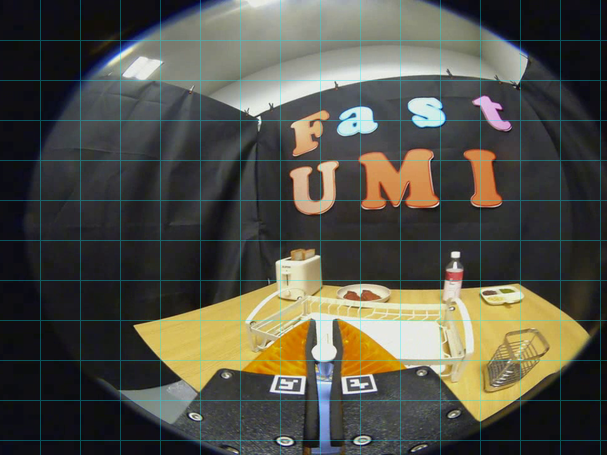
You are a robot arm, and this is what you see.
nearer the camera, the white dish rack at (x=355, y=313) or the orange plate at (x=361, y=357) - The orange plate.
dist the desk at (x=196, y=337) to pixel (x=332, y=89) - 59 inches.
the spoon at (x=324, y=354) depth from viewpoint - 4 inches.
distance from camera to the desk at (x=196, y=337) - 16 inches.
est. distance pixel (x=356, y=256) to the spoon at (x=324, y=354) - 34 inches.
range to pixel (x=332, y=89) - 39 inches.
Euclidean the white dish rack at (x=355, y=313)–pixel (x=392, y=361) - 20 inches.
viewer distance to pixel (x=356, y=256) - 36 inches.
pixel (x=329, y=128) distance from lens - 39 inches.
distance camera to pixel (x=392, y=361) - 3 inches.
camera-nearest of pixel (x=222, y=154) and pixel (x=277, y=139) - Pixel (x=222, y=154).
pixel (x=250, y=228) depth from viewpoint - 44 inches.
